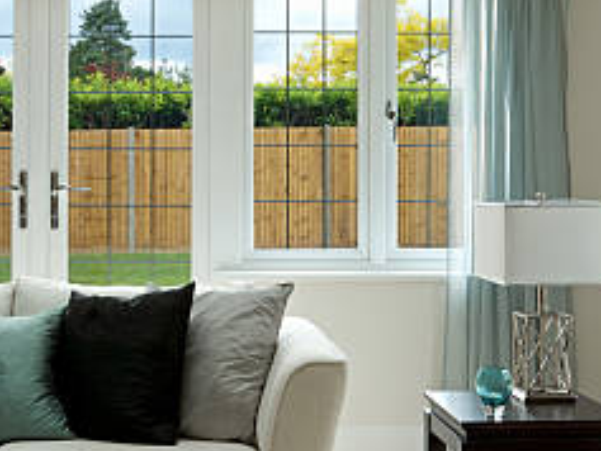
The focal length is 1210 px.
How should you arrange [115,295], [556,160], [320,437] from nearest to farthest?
[320,437] → [115,295] → [556,160]

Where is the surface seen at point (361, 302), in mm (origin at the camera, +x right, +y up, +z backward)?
(233, -302, -4796)

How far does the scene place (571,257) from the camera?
3.32 meters

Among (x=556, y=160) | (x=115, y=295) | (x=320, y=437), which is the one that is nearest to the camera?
(x=320, y=437)

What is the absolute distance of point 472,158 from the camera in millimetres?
4712

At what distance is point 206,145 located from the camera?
4.80m

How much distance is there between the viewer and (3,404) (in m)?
3.25

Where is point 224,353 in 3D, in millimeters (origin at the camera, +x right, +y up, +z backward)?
(-214, -357, -3386)

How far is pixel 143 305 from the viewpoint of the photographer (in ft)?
11.2

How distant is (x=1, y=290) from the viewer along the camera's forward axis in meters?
3.77

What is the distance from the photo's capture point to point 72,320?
11.2 ft

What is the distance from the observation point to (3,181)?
477 centimetres

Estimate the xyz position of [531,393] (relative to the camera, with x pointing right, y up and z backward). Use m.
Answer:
(0.62, -0.46, -3.37)

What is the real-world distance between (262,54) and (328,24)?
0.29 m

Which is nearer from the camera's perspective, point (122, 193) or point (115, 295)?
point (115, 295)

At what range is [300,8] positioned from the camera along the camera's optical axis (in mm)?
4880

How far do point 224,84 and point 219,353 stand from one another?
168 centimetres

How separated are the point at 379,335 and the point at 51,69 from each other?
5.47ft

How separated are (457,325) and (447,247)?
0.33 meters

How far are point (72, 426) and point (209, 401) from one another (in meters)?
0.38

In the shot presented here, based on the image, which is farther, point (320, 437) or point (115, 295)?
point (115, 295)

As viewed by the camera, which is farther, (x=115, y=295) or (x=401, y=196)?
(x=401, y=196)

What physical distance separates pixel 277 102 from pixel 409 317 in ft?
3.28
